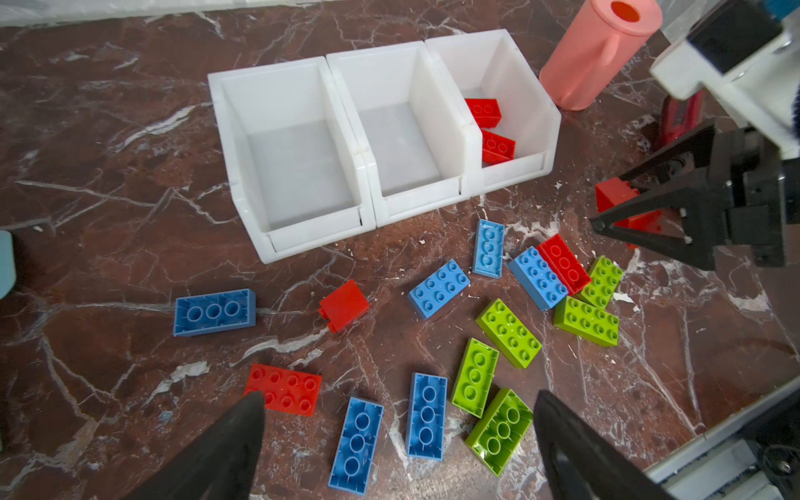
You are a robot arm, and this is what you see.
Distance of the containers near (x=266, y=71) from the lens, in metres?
Around 0.292 metres.
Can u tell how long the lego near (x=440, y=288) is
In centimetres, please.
Somewhere around 6.6 centimetres.
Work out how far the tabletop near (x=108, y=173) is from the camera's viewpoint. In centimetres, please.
Somewhere near 31.6 centimetres.
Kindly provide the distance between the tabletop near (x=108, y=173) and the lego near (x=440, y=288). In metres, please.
About 0.392 metres, straight-line.
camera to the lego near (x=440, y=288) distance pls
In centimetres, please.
Roughly 30.3 centimetres.
